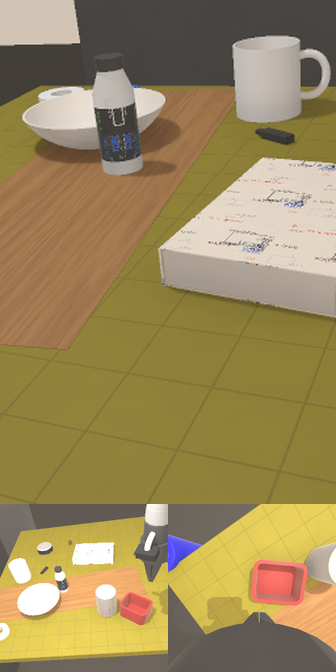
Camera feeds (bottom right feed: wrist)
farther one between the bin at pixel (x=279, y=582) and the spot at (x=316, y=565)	The bin at pixel (x=279, y=582).
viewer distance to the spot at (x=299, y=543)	27.9 centimeters.
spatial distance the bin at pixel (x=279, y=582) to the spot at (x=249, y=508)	92.9 centimeters.
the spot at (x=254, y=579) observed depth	24.5 centimeters.
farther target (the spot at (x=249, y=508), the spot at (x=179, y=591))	The spot at (x=249, y=508).
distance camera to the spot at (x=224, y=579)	30.7 centimeters.
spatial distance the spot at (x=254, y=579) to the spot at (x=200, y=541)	100.0 centimeters.
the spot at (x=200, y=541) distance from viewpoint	107.3 centimeters.
